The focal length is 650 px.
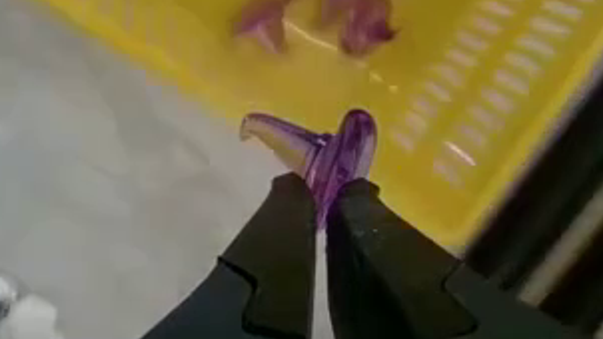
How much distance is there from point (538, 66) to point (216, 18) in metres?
0.103

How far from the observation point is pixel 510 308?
69 mm

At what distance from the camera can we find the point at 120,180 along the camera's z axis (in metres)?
0.220

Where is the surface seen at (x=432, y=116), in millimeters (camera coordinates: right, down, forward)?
(45, -19, 228)

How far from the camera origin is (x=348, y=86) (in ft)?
0.756

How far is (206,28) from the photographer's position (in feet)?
0.678

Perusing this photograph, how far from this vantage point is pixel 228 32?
0.210 meters

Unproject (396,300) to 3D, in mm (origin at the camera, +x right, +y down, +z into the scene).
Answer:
(10, 14, 71)

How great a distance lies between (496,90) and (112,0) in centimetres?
12.3

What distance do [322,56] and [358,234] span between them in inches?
5.72

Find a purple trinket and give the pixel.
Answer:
(322, 150)

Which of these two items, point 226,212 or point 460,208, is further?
point 226,212

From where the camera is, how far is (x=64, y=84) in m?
0.202

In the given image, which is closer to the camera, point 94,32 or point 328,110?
point 94,32

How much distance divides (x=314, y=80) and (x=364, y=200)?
133mm

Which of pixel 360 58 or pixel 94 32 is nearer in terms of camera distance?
pixel 94 32

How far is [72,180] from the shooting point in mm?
215

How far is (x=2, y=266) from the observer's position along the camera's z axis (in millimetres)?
218
